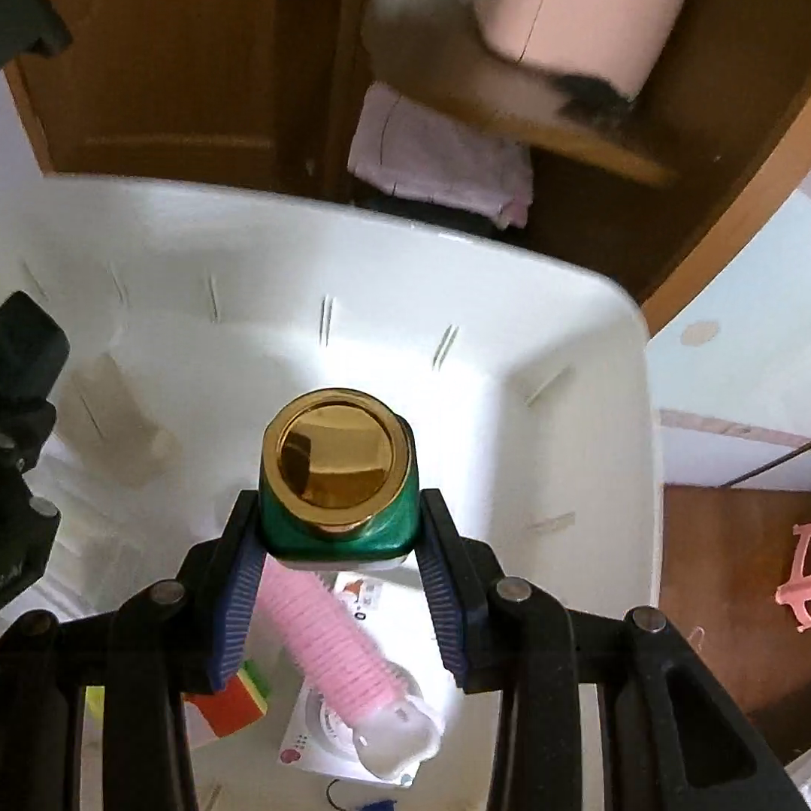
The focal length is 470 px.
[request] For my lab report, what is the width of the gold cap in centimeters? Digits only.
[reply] 2.9
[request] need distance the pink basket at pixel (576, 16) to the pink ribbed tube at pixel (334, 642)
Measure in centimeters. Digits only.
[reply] 46.7
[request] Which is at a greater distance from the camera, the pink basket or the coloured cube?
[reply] pink basket
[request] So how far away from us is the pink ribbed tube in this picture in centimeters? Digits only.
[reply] 13.3
